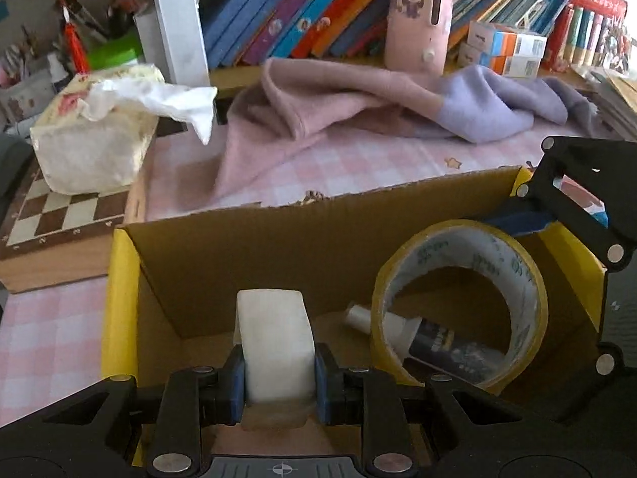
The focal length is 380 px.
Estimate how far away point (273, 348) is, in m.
0.132
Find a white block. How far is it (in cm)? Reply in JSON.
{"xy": [276, 348], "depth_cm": 13.2}
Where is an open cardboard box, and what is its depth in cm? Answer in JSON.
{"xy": [233, 262], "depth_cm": 20.3}
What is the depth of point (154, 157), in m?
0.409
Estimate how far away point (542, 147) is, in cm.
14.1
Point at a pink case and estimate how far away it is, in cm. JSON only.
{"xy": [419, 14], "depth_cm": 36.8}
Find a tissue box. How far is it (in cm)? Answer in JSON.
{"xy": [97, 136], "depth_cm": 25.3}
